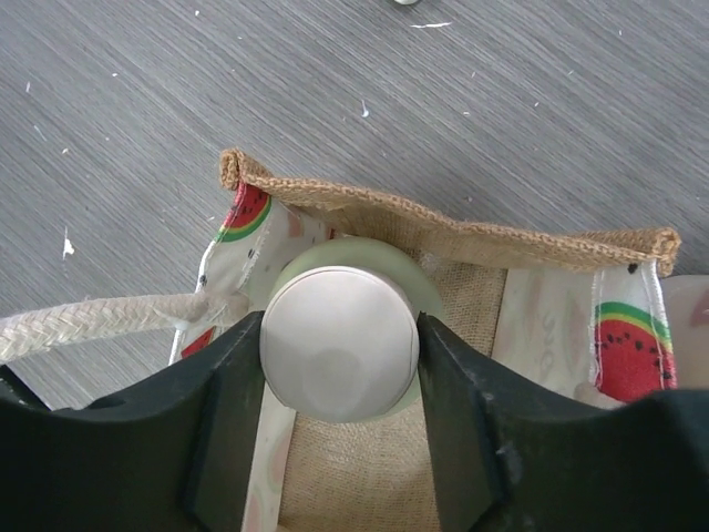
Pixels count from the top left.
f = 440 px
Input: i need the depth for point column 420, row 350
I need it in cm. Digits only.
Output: 13.5
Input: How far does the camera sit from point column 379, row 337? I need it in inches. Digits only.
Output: 4.9
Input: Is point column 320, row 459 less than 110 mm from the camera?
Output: No
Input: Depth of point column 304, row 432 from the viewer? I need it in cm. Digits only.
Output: 28.5
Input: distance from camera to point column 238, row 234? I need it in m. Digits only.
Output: 0.144
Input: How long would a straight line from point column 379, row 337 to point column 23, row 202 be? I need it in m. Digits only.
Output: 0.319
